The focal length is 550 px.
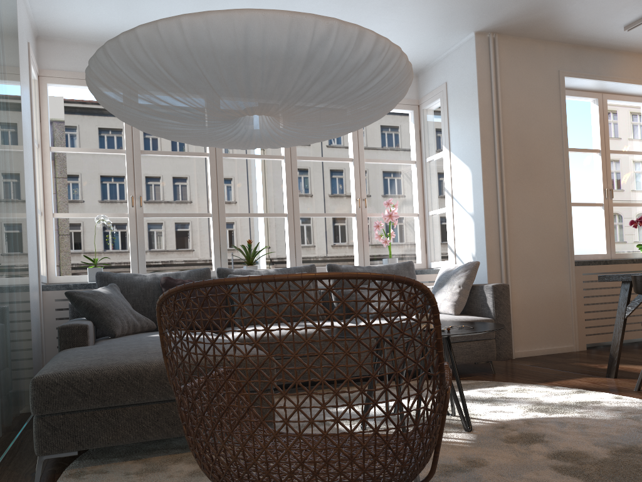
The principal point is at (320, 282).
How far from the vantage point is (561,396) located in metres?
3.08

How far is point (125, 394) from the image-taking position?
220cm

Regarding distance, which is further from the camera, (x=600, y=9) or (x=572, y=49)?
(x=572, y=49)

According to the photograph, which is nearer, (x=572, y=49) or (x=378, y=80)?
(x=378, y=80)

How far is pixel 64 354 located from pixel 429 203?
54.6 feet

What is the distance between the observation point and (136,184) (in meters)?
4.63

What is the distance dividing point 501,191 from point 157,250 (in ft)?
185

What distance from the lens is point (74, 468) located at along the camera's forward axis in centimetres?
223

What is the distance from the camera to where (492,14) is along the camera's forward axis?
14.5 ft

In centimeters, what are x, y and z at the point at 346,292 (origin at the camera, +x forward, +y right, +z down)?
(439, 20, 8)

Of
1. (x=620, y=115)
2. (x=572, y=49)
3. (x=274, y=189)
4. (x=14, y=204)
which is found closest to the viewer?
(x=14, y=204)

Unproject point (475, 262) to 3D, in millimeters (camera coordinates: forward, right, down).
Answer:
(4212, 1174, -152)

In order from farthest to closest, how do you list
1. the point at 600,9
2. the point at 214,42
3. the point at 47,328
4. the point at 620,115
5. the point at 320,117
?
the point at 620,115 > the point at 600,9 > the point at 47,328 > the point at 320,117 > the point at 214,42

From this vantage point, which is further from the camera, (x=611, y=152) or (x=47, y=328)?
(x=611, y=152)

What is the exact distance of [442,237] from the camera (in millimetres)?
49999

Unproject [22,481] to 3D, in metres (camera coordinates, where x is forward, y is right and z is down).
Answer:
(2.13, -1.15, 0.76)

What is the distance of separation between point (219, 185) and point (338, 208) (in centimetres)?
5050

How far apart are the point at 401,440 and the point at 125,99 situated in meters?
1.84

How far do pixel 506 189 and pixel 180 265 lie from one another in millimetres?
55741

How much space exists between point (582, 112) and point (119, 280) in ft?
70.5

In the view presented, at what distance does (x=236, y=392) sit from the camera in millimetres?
1228

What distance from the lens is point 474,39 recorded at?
4.72 m

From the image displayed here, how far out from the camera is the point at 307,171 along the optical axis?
55251 mm
